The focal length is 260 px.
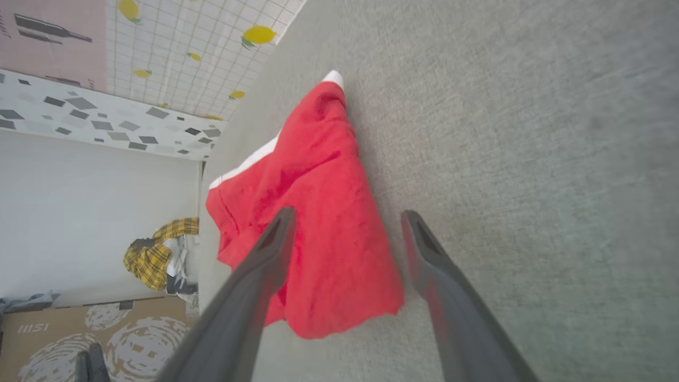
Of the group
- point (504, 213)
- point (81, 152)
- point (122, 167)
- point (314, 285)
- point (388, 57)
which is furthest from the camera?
point (122, 167)

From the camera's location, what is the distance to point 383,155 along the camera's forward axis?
0.551 feet

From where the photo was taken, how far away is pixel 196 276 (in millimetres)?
1479

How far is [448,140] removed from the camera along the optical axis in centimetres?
13.5

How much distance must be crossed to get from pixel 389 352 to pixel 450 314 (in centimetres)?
11.3

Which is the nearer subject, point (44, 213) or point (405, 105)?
point (405, 105)

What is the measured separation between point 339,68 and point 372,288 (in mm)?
169

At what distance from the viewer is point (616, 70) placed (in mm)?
88

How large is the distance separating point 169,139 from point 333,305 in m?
1.602

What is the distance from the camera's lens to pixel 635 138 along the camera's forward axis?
0.083 m

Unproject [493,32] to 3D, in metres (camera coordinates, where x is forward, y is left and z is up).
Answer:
(0.121, -0.071, 0.073)

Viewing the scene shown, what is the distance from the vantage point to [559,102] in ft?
0.329

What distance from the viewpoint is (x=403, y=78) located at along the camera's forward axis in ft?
0.526

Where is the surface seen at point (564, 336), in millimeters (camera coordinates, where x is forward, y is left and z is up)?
(96, -84, -54)

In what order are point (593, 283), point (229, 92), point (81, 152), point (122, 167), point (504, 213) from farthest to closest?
point (122, 167) → point (81, 152) → point (229, 92) → point (504, 213) → point (593, 283)

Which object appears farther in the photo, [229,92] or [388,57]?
[229,92]

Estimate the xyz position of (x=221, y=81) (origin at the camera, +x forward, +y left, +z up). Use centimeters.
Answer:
(105.0, 47.0, 43.7)

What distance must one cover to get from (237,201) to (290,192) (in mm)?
86

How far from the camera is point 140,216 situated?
5.581ft

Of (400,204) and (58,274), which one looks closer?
(400,204)

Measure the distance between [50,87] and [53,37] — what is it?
0.992 feet

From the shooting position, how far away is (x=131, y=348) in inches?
55.62

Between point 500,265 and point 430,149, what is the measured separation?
64mm
